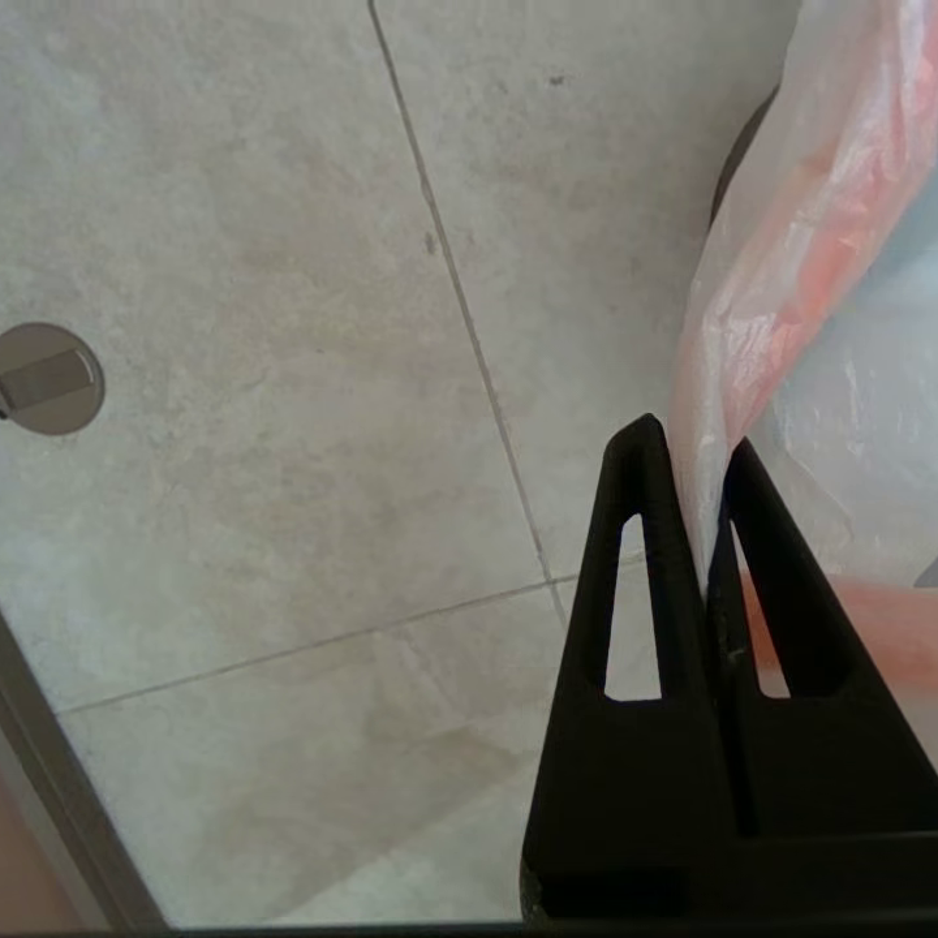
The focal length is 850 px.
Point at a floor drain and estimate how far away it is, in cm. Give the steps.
Location: (41, 362)
Endpoints: (44, 323), (44, 433)
Size in the image = 433 - 323 = 110 px
Actual size ≈ 6.0 cm
Distance = focal length * actual size / size in the image = 850 * 6.0 / 110 = 46.4 cm
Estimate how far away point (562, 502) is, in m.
0.477
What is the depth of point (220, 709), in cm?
51.2
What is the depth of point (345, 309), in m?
0.452
